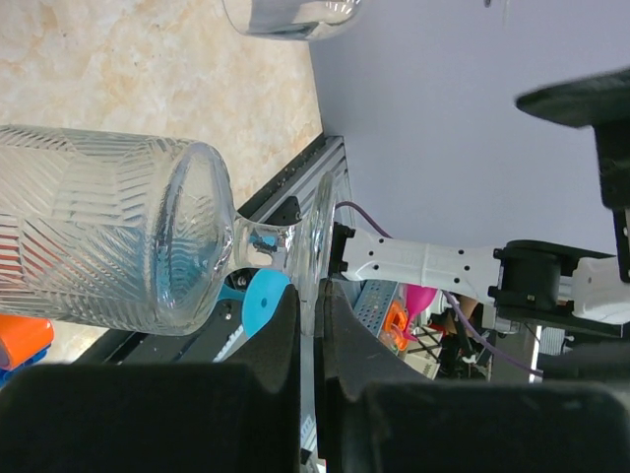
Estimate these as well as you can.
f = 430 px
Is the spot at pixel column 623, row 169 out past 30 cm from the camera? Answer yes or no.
no
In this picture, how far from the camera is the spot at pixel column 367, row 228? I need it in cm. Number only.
99.2
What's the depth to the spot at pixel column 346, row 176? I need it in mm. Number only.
909
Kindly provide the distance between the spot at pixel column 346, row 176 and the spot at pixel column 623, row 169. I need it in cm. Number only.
73.2
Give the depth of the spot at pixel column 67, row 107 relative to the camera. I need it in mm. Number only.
372
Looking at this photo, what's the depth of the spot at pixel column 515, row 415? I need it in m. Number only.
0.032
